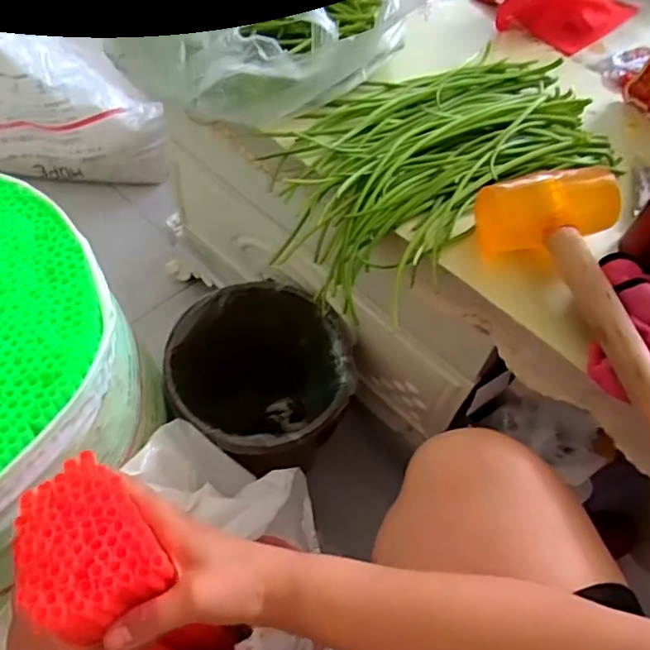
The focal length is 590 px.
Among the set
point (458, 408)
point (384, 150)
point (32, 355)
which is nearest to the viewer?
point (32, 355)

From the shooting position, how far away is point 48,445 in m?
0.409

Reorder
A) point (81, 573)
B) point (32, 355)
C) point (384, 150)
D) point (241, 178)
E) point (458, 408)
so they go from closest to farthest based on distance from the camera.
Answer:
point (81, 573), point (32, 355), point (384, 150), point (458, 408), point (241, 178)

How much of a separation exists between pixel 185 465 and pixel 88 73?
0.978 metres

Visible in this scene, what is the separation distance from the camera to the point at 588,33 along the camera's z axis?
77.4 centimetres

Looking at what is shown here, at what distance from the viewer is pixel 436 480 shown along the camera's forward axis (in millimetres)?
440

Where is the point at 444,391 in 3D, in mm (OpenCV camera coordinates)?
(140, 78, 695)

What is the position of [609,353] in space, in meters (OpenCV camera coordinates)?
(0.221, 0.022, 0.461)

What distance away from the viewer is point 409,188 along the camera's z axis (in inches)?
22.08

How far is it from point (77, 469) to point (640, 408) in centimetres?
39.2

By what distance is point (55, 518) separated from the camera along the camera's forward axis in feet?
1.161

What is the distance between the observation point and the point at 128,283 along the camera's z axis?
1.074m

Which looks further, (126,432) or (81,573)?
(126,432)

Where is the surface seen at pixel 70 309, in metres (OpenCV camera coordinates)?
(-0.191, -0.012, 0.445)

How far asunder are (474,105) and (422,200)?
0.501 ft

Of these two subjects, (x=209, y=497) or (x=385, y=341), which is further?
(x=385, y=341)

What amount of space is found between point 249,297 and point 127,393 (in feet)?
0.923

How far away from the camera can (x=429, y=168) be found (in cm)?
58.0

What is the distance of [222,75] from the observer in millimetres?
525

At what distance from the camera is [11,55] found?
1.036 meters

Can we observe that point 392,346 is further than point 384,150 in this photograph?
Yes

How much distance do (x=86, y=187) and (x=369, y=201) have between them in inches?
33.92

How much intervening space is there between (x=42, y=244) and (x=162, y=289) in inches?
23.78
